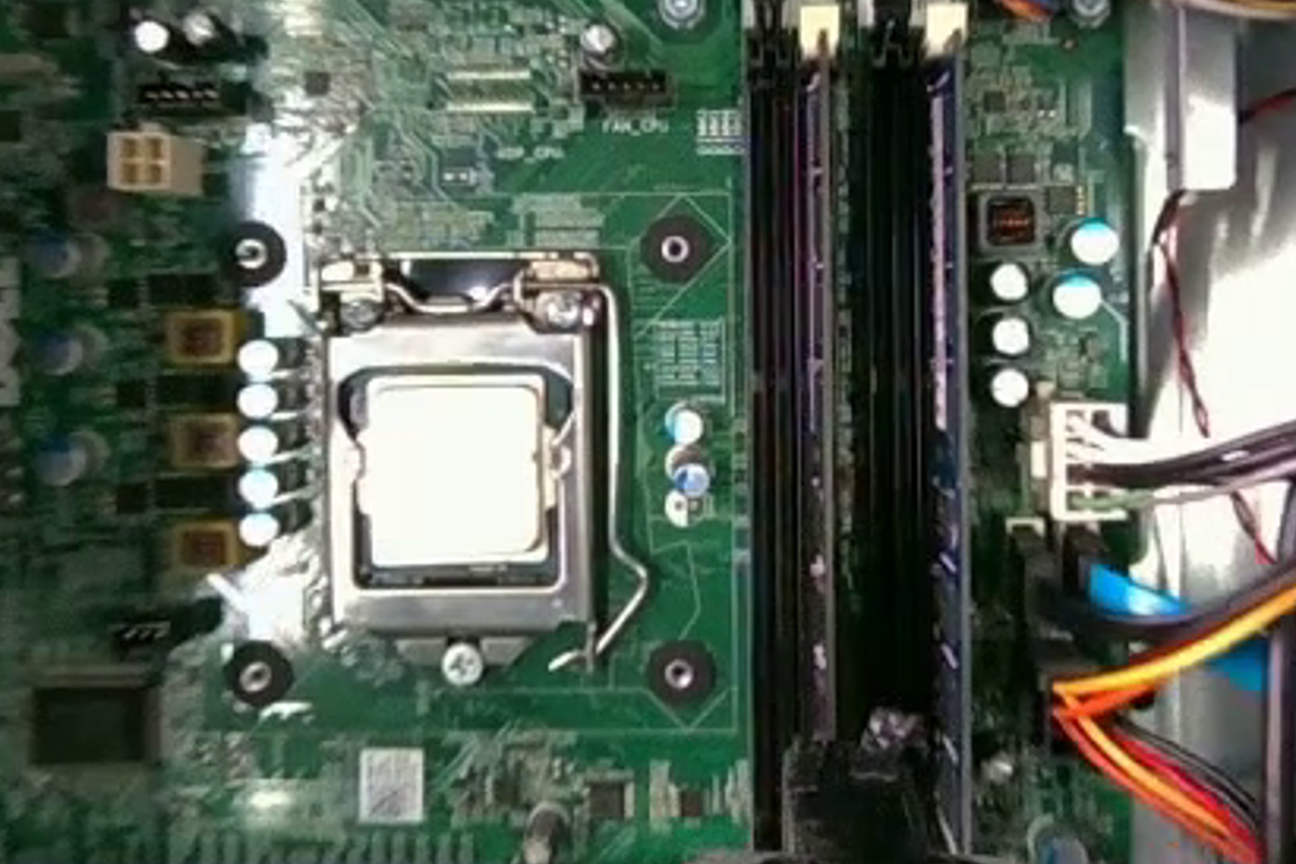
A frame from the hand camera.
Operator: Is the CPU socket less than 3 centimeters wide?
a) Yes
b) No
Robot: b) No
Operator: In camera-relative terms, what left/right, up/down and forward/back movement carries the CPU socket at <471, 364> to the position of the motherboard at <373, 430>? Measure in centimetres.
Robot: 1.7 centimeters to the left / 1.1 centimeters down / 0.0 centimeters back
